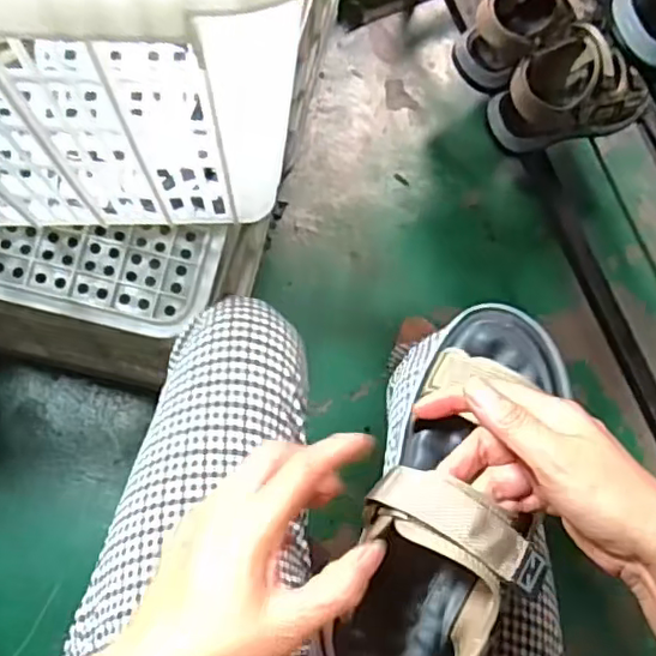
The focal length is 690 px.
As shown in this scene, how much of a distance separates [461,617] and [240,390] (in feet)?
0.733

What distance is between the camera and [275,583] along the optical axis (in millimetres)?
296

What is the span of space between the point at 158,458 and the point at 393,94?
81.6 centimetres

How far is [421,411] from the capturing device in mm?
371

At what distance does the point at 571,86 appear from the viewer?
1.023 metres

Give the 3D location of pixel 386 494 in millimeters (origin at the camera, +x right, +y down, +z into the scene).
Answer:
(32, 91, 362)

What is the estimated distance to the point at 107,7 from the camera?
36.8 centimetres

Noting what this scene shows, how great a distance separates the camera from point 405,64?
119.0 cm

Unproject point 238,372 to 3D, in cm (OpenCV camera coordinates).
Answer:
(-6.5, 3.5, 51.3)

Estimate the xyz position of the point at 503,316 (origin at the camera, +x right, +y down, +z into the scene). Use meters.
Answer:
(0.118, -0.006, 0.462)

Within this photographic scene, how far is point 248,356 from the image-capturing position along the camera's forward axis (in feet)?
1.714

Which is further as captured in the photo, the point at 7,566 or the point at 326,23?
the point at 326,23

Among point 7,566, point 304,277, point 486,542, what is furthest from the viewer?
point 304,277

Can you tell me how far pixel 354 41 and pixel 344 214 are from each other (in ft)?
0.928

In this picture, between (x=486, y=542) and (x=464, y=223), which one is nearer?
(x=486, y=542)

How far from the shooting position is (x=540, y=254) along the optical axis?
3.415 feet

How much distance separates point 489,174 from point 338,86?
0.270m

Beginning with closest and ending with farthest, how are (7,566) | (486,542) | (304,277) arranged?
(486,542)
(7,566)
(304,277)

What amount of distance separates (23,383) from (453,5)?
0.808m

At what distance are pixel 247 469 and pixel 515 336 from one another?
214mm

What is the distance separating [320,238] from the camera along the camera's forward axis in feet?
3.468

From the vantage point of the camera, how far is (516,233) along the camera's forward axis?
3.467 feet

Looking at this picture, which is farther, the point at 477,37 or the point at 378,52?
the point at 378,52
